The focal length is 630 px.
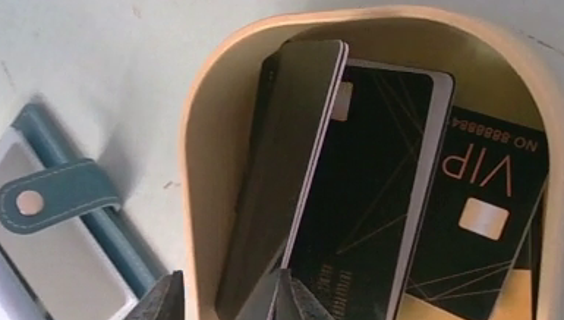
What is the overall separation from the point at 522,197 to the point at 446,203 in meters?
0.019

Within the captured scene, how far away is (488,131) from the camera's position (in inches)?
6.71

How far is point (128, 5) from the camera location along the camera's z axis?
23.8 centimetres

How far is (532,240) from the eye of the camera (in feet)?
0.546

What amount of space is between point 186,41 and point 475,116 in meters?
0.107

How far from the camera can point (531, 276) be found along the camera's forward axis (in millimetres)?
168

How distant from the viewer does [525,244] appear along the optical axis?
167 millimetres

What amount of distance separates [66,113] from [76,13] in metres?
0.041

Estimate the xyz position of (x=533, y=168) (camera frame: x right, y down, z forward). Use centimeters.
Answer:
(6.3, 0.2, 16.5)

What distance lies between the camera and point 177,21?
0.751 feet

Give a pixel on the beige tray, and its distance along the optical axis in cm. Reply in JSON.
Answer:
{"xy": [202, 157], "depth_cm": 18.8}

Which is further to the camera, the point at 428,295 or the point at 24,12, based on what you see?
the point at 24,12

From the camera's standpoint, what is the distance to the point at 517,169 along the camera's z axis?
0.167m

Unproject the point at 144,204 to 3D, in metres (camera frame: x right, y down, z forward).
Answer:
(-0.056, 0.018, 0.252)

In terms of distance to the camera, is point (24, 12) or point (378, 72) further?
point (24, 12)

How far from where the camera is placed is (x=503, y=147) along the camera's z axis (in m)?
0.169

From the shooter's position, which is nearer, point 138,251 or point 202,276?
point 202,276

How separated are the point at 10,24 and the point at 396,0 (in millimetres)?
168
